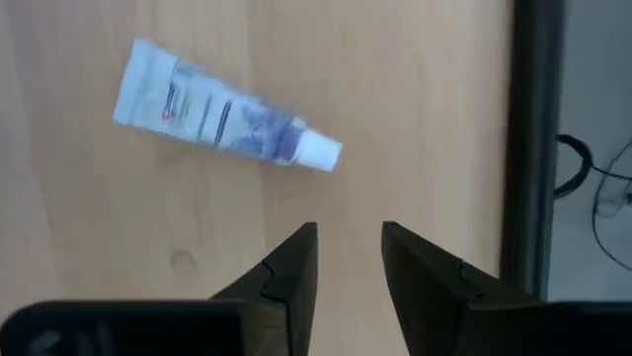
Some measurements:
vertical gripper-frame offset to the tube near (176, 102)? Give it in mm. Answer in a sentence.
In the gripper's frame, the tube sits relative to its pointing line, up or down, at 39 mm up.
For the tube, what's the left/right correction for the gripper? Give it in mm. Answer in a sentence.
The side offset from the fingertips to the tube works out to 71 mm left.
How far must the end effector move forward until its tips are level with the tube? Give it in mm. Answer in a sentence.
In the gripper's forward direction, the gap from the tips to the tube measures 43 mm.
